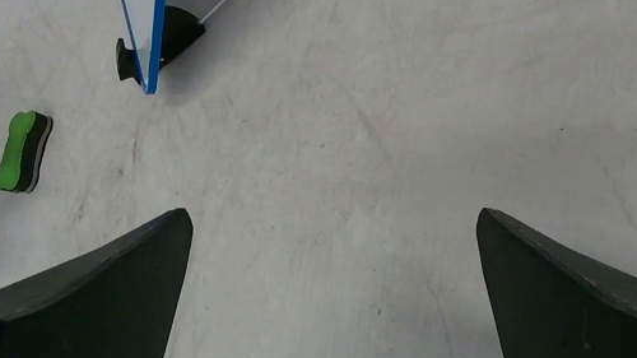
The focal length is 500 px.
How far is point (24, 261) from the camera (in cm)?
40.5
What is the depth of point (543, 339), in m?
0.105
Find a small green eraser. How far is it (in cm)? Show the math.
Pixel: (31, 128)
Opposite edges: (12, 191), (35, 113)
Apparent size = sqrt((35 - 12)^2 + (191 - 113)^2) = 81 px
Physical size ≈ 7.0 cm
Depth = focal length * physical size / apparent size = 500 * 7.0 / 81 = 43.2 cm
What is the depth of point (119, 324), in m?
0.103
